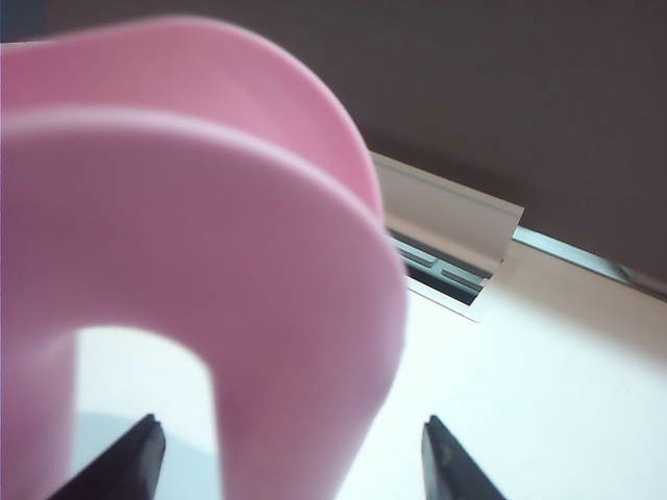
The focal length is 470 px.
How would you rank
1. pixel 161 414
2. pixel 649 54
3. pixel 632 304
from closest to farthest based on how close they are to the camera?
pixel 161 414, pixel 649 54, pixel 632 304

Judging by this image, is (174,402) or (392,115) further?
(392,115)

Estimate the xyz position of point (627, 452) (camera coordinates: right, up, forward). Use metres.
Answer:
(0.172, -0.122, 0.282)

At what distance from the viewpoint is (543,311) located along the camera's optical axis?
0.392 metres

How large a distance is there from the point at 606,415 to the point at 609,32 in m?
0.285

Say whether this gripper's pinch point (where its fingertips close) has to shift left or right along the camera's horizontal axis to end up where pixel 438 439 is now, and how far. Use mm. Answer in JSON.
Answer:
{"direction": "right", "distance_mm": 29}

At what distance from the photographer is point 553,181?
1.435ft

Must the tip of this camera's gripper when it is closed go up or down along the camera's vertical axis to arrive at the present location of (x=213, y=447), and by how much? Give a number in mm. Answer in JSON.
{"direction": "down", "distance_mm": 66}

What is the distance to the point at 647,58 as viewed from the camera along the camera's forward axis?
0.362 meters

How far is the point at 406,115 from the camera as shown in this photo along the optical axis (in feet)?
1.596

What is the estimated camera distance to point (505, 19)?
40.4cm

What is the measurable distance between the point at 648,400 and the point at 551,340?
0.234ft

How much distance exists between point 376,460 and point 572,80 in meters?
0.338

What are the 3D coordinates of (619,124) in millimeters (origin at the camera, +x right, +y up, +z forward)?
(230, 102, 391)

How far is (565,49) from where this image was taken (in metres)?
0.389

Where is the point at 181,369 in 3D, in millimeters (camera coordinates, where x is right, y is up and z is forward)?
(-95, -73, 286)

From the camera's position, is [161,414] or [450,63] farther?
[450,63]

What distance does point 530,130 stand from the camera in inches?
16.90

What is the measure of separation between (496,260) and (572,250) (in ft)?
0.318

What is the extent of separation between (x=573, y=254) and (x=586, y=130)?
13.4 centimetres

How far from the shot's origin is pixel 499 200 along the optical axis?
1.446ft

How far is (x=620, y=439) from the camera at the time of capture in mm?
291

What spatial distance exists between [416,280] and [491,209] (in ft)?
0.355

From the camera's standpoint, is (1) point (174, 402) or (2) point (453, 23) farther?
(2) point (453, 23)

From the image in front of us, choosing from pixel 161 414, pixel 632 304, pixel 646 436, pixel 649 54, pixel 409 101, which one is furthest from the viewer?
pixel 409 101

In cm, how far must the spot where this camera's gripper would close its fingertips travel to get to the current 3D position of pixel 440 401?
21.9

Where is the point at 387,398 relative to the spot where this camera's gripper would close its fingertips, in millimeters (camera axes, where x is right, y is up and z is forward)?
(38, -54, 193)
